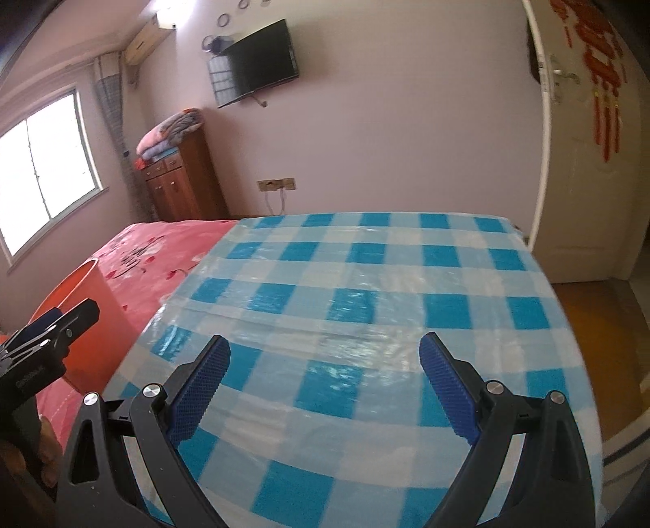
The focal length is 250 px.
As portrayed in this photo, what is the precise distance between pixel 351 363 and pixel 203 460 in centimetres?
17.5

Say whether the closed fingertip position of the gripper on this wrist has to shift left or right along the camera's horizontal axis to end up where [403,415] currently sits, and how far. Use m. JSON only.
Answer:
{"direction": "right", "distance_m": 0.063}

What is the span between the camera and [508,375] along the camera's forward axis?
0.178 meters

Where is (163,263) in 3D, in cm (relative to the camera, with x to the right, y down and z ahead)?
(-56.4, -2.0, 72.7)

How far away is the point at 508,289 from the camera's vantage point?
0.861ft

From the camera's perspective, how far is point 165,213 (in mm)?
2155

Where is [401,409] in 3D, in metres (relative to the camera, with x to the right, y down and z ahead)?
(0.064, 0.120, 0.182)

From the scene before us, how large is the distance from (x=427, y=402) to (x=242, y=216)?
86.49 inches

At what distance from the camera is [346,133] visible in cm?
131.1

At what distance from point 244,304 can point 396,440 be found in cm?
24.9

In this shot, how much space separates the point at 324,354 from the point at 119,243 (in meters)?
1.550

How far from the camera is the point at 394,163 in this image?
1.313 m

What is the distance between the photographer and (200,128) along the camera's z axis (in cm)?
166.5

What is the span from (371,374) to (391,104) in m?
1.349

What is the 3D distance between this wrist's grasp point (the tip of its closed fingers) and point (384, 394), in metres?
0.112

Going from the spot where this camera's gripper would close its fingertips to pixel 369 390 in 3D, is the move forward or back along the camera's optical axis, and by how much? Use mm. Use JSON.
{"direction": "forward", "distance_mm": 74}

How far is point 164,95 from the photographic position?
1592 millimetres

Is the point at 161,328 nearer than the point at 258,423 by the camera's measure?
No

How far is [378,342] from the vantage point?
24.4cm

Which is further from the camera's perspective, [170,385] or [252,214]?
[252,214]

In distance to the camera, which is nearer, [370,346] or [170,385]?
[170,385]

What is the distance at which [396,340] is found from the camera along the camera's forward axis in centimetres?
24.3

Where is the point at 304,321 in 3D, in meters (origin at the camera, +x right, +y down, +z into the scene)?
(-0.027, 0.060, 0.283)

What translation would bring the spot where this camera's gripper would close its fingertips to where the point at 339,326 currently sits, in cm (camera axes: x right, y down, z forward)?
(1.2, 2.7, 14.2)

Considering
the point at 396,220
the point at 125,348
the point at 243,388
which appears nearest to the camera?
the point at 243,388

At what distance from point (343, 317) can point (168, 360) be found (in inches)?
9.00

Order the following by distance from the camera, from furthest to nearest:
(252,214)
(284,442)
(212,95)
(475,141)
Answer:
1. (252,214)
2. (212,95)
3. (475,141)
4. (284,442)
